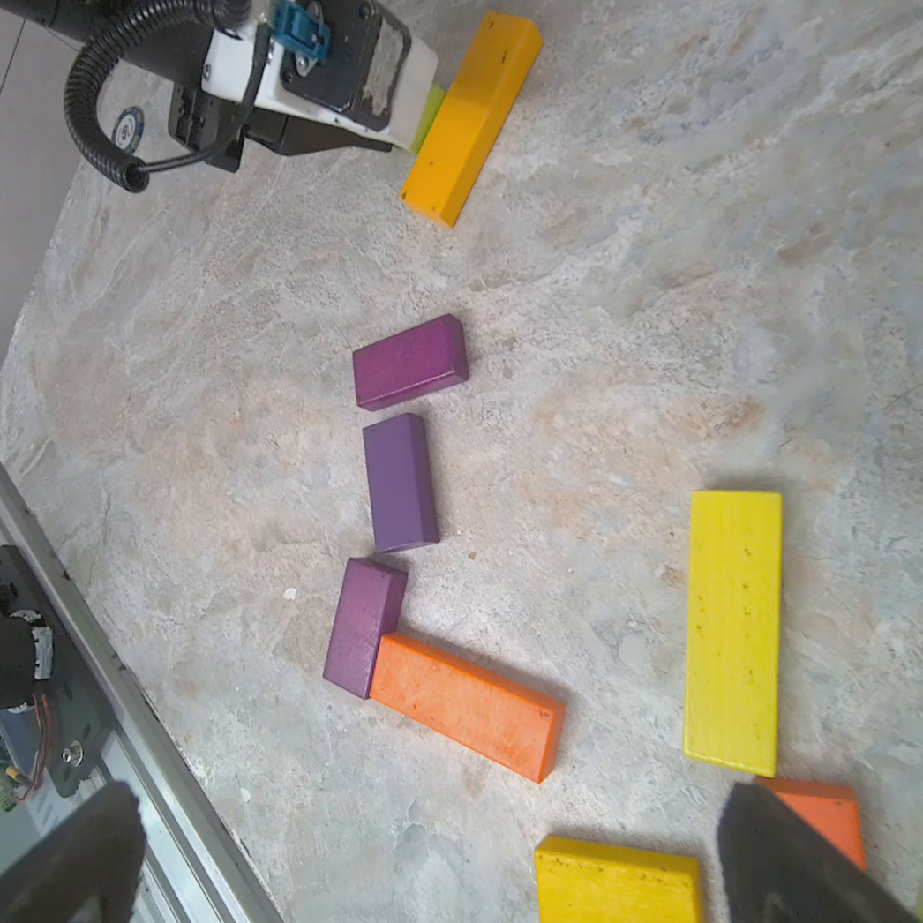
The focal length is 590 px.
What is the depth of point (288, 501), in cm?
35.4
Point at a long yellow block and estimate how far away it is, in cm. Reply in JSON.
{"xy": [499, 57], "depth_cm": 29.0}
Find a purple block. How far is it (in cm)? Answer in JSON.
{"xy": [416, 363], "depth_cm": 29.9}
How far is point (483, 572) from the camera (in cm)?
28.2
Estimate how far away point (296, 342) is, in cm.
36.5
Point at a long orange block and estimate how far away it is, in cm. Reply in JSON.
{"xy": [464, 701], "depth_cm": 26.3}
